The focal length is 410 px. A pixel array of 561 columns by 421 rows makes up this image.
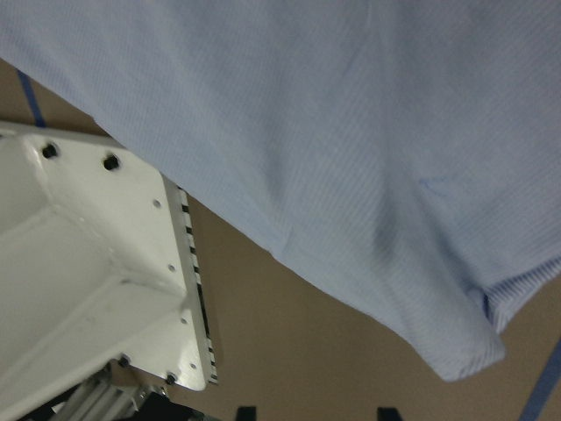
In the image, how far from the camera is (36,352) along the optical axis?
0.320 meters

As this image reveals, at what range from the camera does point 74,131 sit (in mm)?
316

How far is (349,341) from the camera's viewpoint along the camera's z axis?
1.018 feet

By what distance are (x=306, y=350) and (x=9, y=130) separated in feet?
1.006

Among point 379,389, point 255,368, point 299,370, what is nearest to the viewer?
point 379,389

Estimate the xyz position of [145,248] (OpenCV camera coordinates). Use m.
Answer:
(-0.120, 0.035, 0.356)

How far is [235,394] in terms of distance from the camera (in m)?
0.414

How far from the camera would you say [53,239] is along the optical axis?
0.361 m

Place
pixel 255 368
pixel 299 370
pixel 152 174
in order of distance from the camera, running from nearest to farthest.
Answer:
pixel 152 174 < pixel 299 370 < pixel 255 368

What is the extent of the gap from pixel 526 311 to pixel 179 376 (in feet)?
1.121

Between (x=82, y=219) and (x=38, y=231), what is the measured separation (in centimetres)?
3.7

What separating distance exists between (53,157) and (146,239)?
0.102m

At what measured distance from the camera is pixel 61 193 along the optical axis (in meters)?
0.363

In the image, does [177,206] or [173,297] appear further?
[173,297]

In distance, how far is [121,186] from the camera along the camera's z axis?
1.062 feet

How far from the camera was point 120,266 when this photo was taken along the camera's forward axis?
0.386m

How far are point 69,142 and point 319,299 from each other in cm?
22.9

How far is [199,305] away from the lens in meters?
0.369

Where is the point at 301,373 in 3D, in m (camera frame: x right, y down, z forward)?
(0.017, 0.143, 0.353)

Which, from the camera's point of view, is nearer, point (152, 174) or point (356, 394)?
point (152, 174)

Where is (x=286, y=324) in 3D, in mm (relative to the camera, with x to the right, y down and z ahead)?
(4, 94, 331)

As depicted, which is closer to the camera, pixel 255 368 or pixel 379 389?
pixel 379 389

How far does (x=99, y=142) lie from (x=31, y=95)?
0.219ft
